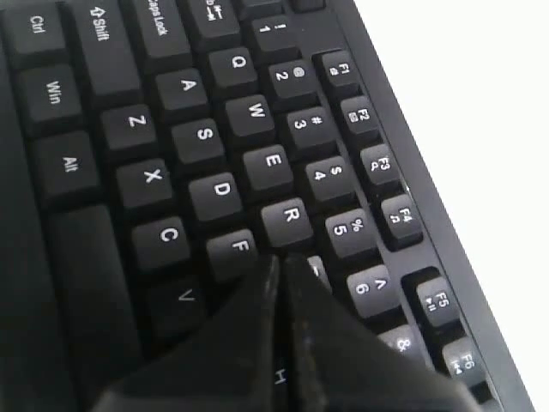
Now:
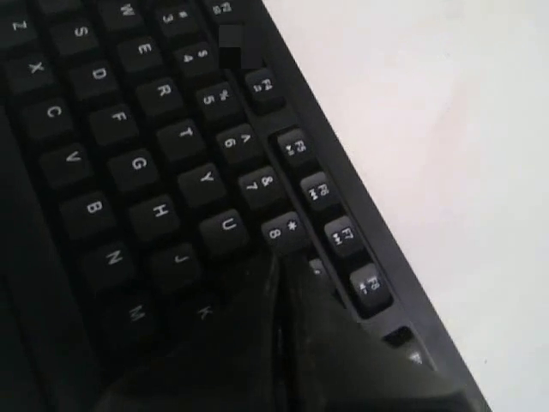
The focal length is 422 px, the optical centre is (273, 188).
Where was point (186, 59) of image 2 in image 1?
[316, 179]
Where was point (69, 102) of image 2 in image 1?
[184, 223]
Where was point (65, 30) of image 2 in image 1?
[187, 134]
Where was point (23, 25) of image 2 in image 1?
[140, 124]
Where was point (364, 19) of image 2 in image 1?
[492, 127]
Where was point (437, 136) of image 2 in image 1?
out of view
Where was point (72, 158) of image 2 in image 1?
[184, 298]
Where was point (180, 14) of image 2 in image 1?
[312, 122]
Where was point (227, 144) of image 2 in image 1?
[359, 291]
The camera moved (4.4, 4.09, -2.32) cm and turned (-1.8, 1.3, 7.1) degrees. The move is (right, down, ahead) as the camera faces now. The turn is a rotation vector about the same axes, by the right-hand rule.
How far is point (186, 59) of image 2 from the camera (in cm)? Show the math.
Match in image 1: (316, 179)
Lens distortion: small
With the camera's turn undone = (316, 179) rotated by (1.8, -1.3, -7.1) degrees = (304, 161)
Disparity in x = 304 - 186 = 118 px
Pixels from centre = 304 - 273 = 31 px
Depth = (focal length · move right - pixels from centre · move ahead) / disparity = (422 · 4.4 - 31 · (-2.32)) / 118 = (1856.8 - (-71.92)) / 118 = 1928.72 / 118 = 16.3 cm
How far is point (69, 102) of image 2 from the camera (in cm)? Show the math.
Match in image 1: (184, 223)
Lens distortion: small
With the camera's turn undone = (184, 223) rotated by (1.8, -1.3, -7.1) degrees = (178, 221)
Disparity in y = 221 - 102 = 119 px
Pixels from centre = 221 - 188 = 33 px
Depth = (focal length · move down - pixels from centre · move ahead) / disparity = (422 · 4.09 - 33 · (-2.32)) / 119 = (1725.98 - (-76.56)) / 119 = 1802.54 / 119 = 15.1 cm
